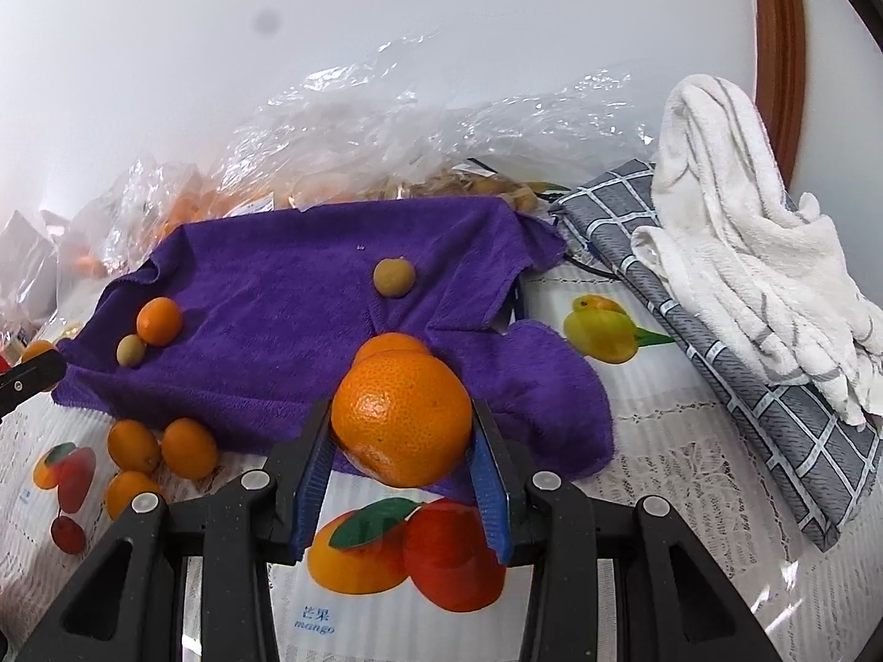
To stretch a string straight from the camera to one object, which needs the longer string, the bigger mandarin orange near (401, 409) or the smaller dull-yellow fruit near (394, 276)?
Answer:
the smaller dull-yellow fruit
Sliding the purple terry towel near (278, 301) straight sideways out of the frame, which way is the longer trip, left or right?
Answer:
right
